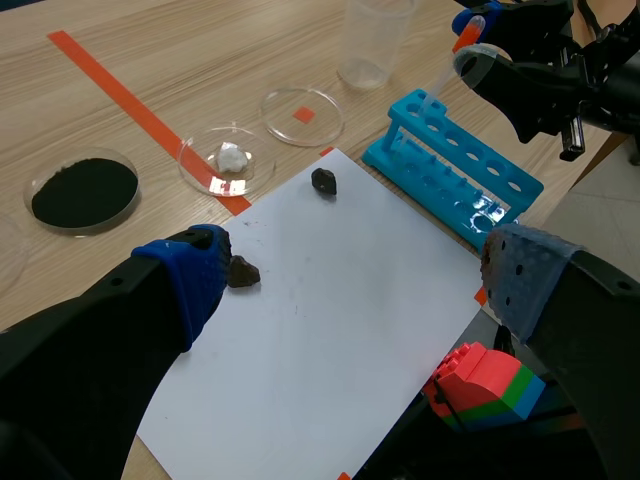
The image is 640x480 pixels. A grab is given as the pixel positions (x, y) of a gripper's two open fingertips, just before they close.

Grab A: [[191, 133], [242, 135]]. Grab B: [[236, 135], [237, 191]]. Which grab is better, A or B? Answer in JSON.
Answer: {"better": "B", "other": "misses"}

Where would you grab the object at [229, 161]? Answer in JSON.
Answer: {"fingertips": [[205, 162], [257, 162]]}

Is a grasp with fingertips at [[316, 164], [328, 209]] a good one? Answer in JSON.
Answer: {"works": true}

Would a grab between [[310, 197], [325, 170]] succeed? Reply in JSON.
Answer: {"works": true}

